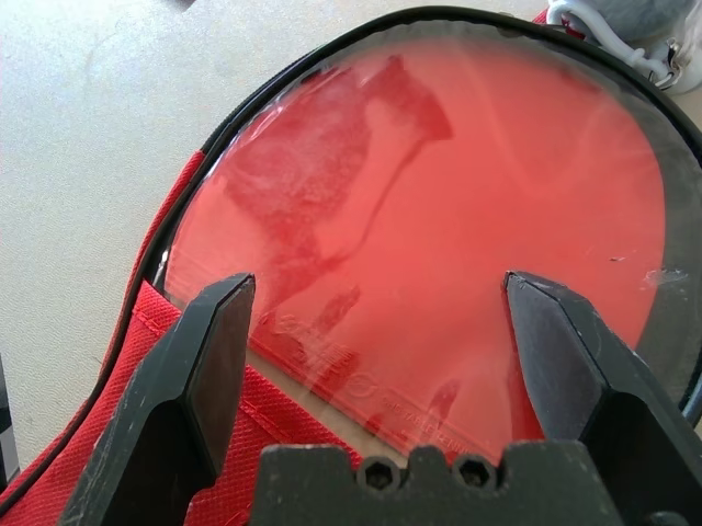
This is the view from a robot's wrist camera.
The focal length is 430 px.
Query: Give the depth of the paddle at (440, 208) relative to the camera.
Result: Measured from the camera, the paddle at (440, 208) is 5.7 in away.
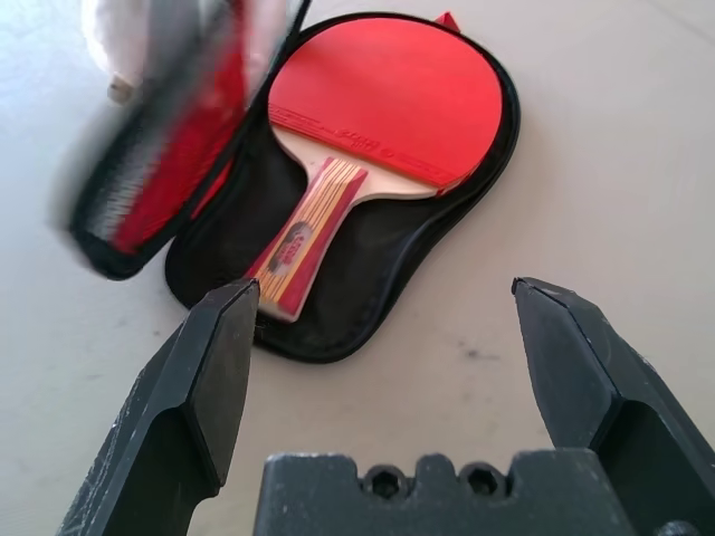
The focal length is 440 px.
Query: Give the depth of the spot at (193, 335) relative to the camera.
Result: Measured from the camera, the spot at (193, 335) is 3.6 in away.
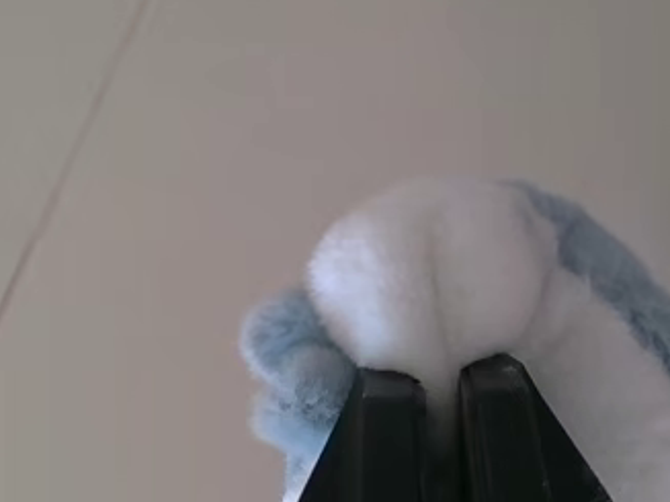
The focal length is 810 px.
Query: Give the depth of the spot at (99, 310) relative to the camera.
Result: Measured from the camera, the spot at (99, 310) is 13.3 in away.
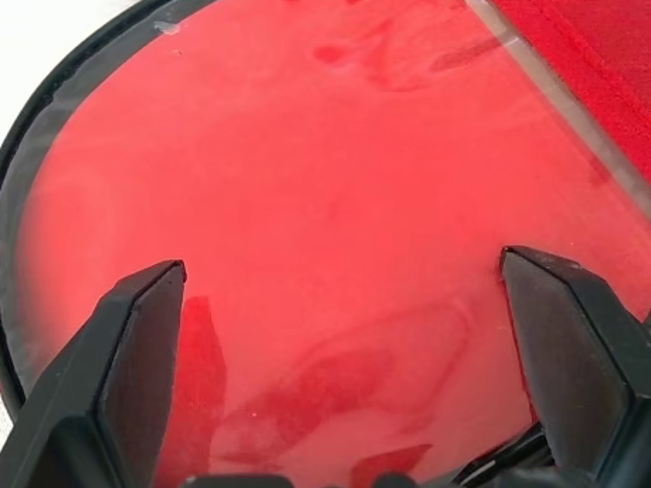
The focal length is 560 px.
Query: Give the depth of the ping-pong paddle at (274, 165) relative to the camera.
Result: Measured from the camera, the ping-pong paddle at (274, 165) is 6.0 in away.
